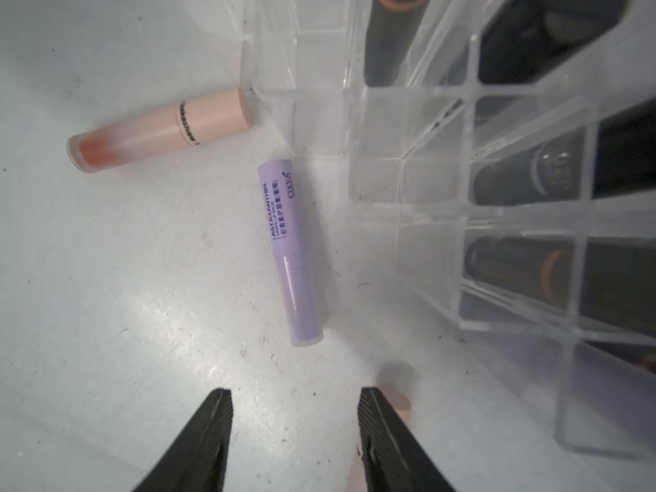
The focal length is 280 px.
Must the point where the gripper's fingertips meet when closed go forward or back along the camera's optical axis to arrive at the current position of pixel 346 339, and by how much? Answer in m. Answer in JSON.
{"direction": "forward", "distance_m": 0.048}

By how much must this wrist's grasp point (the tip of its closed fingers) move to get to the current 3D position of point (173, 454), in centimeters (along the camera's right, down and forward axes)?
(-2.5, -0.5, -3.3)

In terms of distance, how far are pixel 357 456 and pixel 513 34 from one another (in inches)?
6.60

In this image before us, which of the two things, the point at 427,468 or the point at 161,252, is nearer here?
the point at 427,468

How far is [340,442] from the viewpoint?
0.145 meters

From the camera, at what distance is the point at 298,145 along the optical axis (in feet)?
0.438

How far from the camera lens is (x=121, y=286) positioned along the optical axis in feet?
0.467

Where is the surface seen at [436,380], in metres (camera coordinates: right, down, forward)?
(0.052, 0.062, 0.143)

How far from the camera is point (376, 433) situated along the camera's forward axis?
81 mm

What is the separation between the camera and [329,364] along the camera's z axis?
143mm

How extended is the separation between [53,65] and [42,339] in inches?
5.86

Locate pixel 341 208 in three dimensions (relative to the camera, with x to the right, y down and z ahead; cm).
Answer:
(0.6, -1.7, 14.0)

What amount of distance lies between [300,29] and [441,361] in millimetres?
168

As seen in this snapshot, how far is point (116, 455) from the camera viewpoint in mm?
147

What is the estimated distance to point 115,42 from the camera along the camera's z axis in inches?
5.37

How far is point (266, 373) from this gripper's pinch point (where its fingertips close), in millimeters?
55

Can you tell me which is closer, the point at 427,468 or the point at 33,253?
the point at 427,468

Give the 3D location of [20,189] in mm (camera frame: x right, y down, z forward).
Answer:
(-181, -31, 140)

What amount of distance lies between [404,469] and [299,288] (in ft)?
0.260

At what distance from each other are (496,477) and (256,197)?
0.575ft

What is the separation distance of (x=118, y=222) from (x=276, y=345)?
0.356 feet

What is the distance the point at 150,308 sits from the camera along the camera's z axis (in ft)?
0.468

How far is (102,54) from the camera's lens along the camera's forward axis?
0.137 metres

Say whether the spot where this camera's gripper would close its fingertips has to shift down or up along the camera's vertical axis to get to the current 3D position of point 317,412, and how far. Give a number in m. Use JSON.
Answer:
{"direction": "down", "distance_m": 0.031}
